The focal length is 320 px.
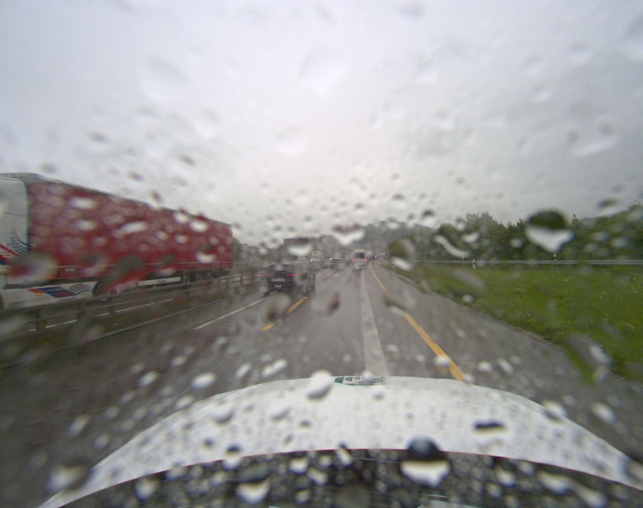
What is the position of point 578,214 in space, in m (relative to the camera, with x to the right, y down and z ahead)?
(29.74, -4.52, 33.52)

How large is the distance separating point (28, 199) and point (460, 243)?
52783 millimetres

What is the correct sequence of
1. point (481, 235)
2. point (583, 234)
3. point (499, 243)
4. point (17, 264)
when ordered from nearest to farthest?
point (17, 264)
point (583, 234)
point (499, 243)
point (481, 235)

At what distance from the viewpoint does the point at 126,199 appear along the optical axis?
1351 cm

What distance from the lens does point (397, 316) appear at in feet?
26.2

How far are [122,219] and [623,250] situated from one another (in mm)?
34469

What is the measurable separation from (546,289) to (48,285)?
17271 mm

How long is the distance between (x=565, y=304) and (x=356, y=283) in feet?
108

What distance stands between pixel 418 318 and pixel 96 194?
38.2 feet

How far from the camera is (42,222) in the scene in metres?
10.3

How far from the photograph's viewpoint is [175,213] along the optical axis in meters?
16.6

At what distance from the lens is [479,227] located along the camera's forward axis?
47167 millimetres

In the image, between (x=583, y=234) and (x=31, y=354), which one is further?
(x=583, y=234)

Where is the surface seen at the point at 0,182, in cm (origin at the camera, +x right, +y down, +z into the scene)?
(-831, -185, 940)

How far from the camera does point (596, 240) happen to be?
90.7 feet

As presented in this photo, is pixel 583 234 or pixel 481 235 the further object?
pixel 481 235

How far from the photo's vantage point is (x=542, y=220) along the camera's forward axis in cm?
3350

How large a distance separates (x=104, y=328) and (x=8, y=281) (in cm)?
451

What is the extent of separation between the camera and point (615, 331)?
583cm

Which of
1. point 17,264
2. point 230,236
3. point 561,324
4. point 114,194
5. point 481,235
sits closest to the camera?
point 561,324

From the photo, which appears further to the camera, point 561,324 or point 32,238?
point 32,238

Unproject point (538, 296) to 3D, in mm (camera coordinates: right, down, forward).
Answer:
(7822, 1512, 10573)

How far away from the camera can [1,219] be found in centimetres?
907
